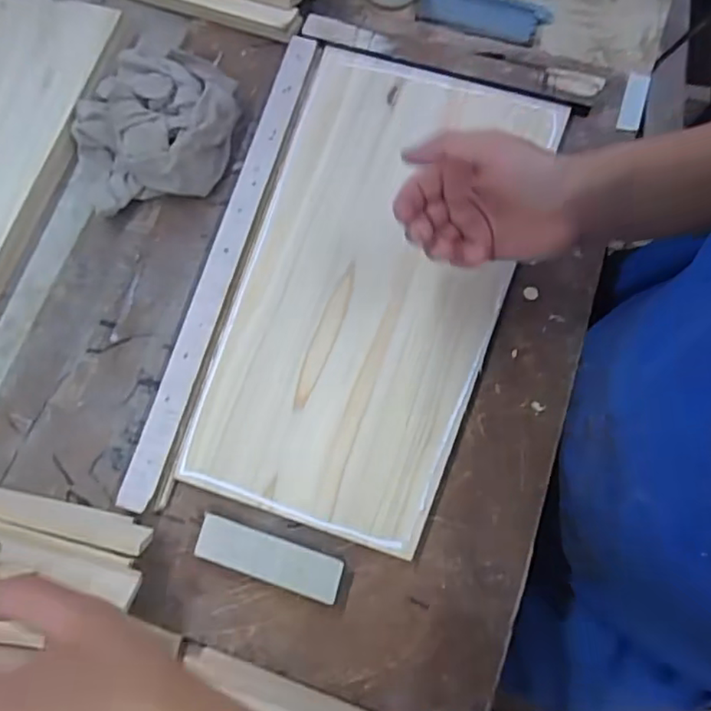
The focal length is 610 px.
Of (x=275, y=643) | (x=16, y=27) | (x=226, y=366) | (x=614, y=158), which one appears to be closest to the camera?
(x=614, y=158)

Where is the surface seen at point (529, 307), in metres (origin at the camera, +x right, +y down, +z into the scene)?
(0.149, -0.041, 0.525)

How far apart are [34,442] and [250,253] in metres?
0.234

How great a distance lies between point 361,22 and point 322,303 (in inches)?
12.03

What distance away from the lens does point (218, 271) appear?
52.4 cm

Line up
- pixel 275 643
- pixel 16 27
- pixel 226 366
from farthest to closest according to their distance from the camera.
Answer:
pixel 16 27, pixel 226 366, pixel 275 643

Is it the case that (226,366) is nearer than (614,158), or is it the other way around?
(614,158)

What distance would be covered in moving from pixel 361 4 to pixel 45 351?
457 millimetres

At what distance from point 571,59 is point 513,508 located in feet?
1.437

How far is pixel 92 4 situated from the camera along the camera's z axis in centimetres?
61.0

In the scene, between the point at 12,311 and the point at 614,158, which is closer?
the point at 614,158

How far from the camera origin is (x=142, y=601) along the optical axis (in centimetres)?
46.6

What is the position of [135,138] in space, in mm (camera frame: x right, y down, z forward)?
(-189, -187, 527)

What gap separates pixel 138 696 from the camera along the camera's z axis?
10.56 inches

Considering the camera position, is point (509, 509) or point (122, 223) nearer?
point (509, 509)

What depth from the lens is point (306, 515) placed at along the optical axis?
1.545 feet

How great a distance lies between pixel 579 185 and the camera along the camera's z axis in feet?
1.327

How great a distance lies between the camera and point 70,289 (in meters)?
0.536

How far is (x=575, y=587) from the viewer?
537 millimetres

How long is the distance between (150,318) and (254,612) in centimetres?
25.7

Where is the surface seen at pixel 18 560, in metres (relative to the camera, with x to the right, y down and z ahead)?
(-0.217, 0.132, 0.396)

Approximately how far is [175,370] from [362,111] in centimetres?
29.5

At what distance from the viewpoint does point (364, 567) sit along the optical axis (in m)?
0.467
